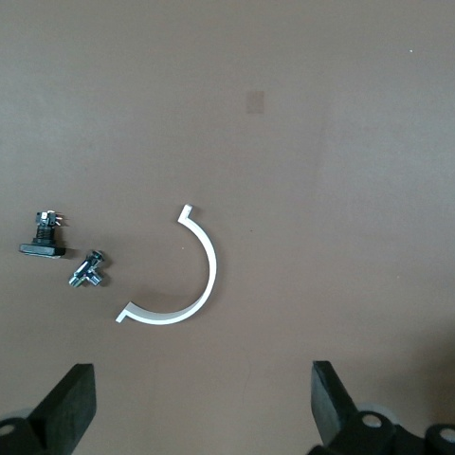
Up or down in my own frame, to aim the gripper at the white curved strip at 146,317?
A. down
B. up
A
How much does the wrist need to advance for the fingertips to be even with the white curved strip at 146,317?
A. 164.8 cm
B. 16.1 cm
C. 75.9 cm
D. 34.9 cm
D
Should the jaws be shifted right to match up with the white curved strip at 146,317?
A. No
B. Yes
A
